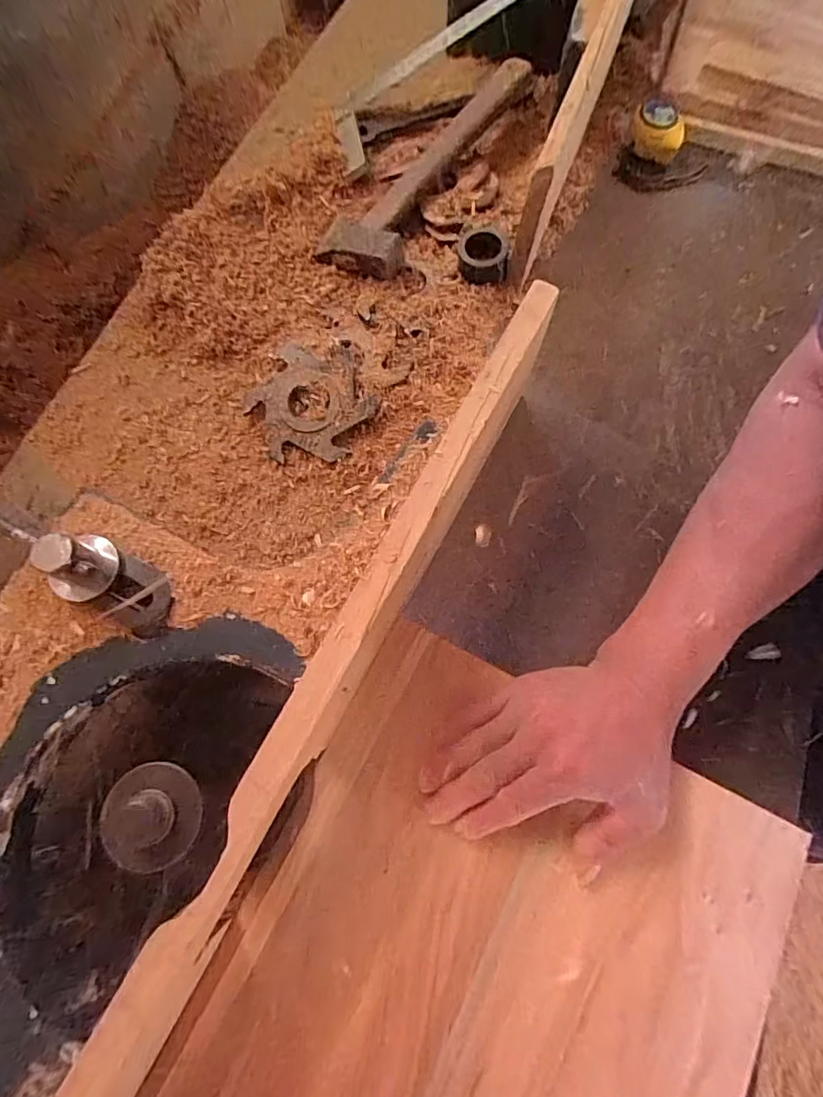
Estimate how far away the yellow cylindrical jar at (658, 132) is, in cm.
54.2
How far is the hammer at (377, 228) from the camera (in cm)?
50.8
